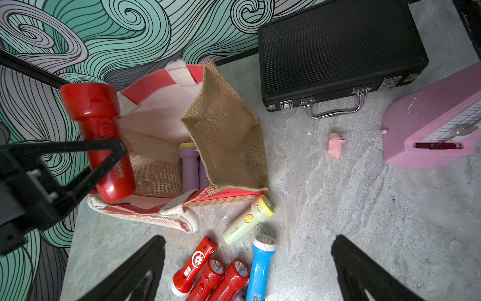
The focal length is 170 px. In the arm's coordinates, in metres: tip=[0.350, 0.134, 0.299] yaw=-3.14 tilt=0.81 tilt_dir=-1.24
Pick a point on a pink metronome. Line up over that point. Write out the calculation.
Pink metronome: at (431, 124)
Going straight down, the gripper lands at: (290, 215)
Offset right in the picture ≈ 0.203 m
Offset up in the picture ≈ 0.119 m
Picture right, in the arm's axes = (cos(yaw), sin(yaw)) = (cos(-3.14), sin(-3.14)) = (-1.000, -0.002)
Picture up, in the arm's axes = (-sin(yaw), cos(yaw)) = (0.002, -1.000)
Move = offset right × picture right + offset up × picture up = 0.203 × (-1.000, -0.002) + 0.119 × (0.002, -1.000) = (-0.203, -0.119) m
Target = tip + move = (0.350, 0.134) + (-0.203, -0.119) = (0.147, 0.015) m
Distance to move = √((-0.203)² + (-0.119)²) = 0.235 m
Lined up already (within 0.02 m)? 0.235 ≥ 0.02, so no
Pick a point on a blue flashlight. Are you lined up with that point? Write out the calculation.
Blue flashlight: at (264, 245)
Going straight down, the gripper lands at: (290, 215)
Offset right in the picture ≈ -0.047 m
Offset up in the picture ≈ -0.049 m
Picture right, in the arm's axes = (cos(yaw), sin(yaw)) = (cos(-3.14), sin(-3.14)) = (-1.000, -0.002)
Picture up, in the arm's axes = (-sin(yaw), cos(yaw)) = (0.002, -1.000)
Move = offset right × picture right + offset up × picture up = -0.047 × (-1.000, -0.002) + (-0.049) × (0.002, -1.000) = (0.047, 0.049) m
Target = tip + move = (0.350, 0.134) + (0.047, 0.049) = (0.397, 0.183) m
Distance to move = √(0.047² + 0.049²) = 0.068 m
Lined up (within 0.02 m)? 0.068 ≥ 0.02, so no
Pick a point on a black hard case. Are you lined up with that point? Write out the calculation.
Black hard case: at (331, 50)
Going straight down, the gripper lands at: (290, 215)
Offset right in the picture ≈ 0.111 m
Offset up in the picture ≈ 0.311 m
Picture right, in the arm's axes = (cos(yaw), sin(yaw)) = (cos(-3.14), sin(-3.14)) = (-1.000, -0.002)
Picture up, in the arm's axes = (-sin(yaw), cos(yaw)) = (0.002, -1.000)
Move = offset right × picture right + offset up × picture up = 0.111 × (-1.000, -0.002) + 0.311 × (0.002, -1.000) = (-0.110, -0.311) m
Target = tip + move = (0.350, 0.134) + (-0.110, -0.311) = (0.240, -0.177) m
Distance to move = √((-0.110)² + (-0.311)²) = 0.330 m
Lined up (within 0.02 m)? 0.330 ≥ 0.02, so no
